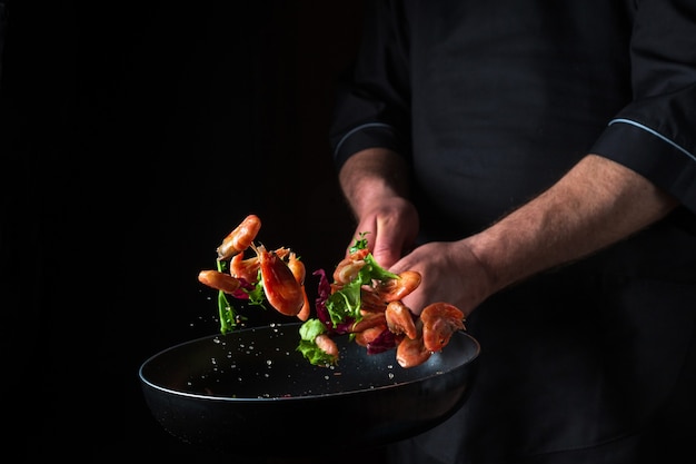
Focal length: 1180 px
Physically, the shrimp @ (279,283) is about 0.071 m in length.
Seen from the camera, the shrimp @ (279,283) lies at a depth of 1.053 m.
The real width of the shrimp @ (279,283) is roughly 0.031 m.
